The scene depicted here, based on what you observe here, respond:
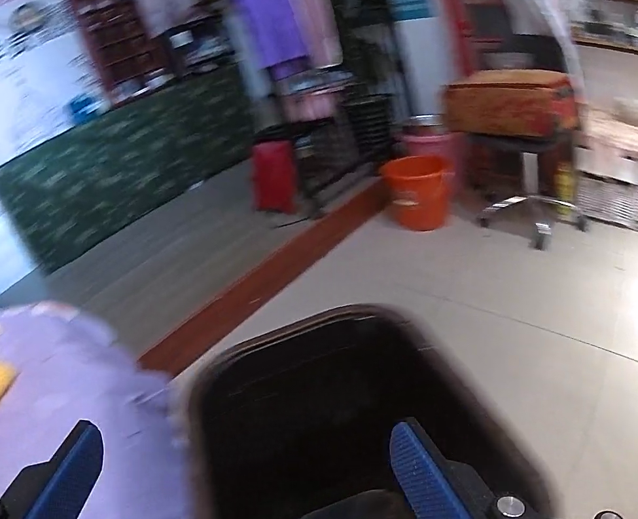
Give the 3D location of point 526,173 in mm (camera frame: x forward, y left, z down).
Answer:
(1507, -873, -377)

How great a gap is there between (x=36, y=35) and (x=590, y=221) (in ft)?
11.062

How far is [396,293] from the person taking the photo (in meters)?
1.353

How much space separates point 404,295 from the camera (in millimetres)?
1344

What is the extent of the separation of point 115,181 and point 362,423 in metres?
2.316

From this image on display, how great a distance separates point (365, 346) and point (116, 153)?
235.0 centimetres

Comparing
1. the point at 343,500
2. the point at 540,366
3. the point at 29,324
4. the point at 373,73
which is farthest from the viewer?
the point at 373,73

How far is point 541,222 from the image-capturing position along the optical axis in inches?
56.00

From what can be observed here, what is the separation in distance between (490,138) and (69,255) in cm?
226.5

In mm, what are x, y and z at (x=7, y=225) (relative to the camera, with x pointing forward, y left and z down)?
(2084, 2019, -309)

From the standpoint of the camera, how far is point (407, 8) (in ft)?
6.075

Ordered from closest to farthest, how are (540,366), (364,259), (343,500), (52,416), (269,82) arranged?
(52,416) < (343,500) < (540,366) < (269,82) < (364,259)

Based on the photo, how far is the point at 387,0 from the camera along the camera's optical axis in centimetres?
186.7

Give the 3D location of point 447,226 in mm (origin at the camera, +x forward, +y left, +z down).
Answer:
(1674, -555, -152)

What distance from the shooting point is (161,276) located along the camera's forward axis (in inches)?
61.95

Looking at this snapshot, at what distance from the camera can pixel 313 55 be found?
4.880 feet

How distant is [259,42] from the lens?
128.4cm

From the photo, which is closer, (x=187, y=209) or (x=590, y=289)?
(x=590, y=289)

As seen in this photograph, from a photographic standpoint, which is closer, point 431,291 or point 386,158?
point 431,291

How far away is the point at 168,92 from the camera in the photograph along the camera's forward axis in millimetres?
2391

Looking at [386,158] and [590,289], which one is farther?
[386,158]

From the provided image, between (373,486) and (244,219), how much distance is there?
1.540m

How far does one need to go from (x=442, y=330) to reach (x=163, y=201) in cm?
199.1
